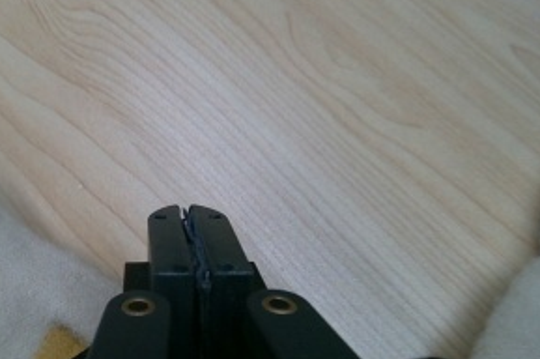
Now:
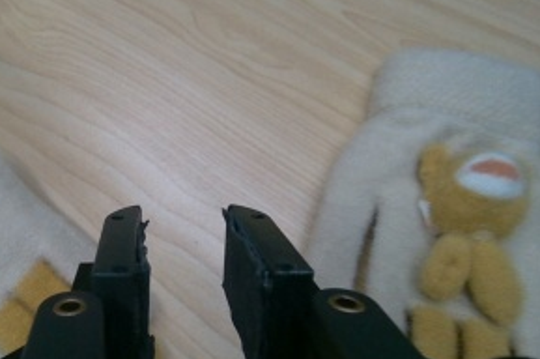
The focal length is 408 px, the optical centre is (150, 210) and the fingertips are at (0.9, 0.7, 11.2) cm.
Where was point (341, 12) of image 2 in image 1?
[507, 46]
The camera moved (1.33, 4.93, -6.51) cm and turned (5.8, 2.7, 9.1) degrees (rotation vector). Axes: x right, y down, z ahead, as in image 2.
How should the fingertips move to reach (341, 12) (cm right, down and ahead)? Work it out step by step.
Match in image 1: (507, 46)
Lens distortion: small
Corrected for the turn = (507, 46) rotated by (-5.8, -2.7, -9.1) degrees = (437, 49)
Parallax in x = 437 - 341 = 96 px
Pixels from centre = 437 - 150 = 287 px
Depth = (focal length * move right - pixels from centre * move ahead) / parallax = (408 * 1.33 - 287 * (-6.51)) / 96 = (542.64 - (-1868.37)) / 96 = 2411.01 / 96 = 25.1 cm
Right of the camera: about 11.8 cm
Down from the camera: about -12.4 cm
Offset = (right, down, depth) - fingertips = (11.8, -12.4, 25.1) - (0.9, 0.7, 11.2) = (10.9, -13.1, 13.9) cm
Between the fingers? no
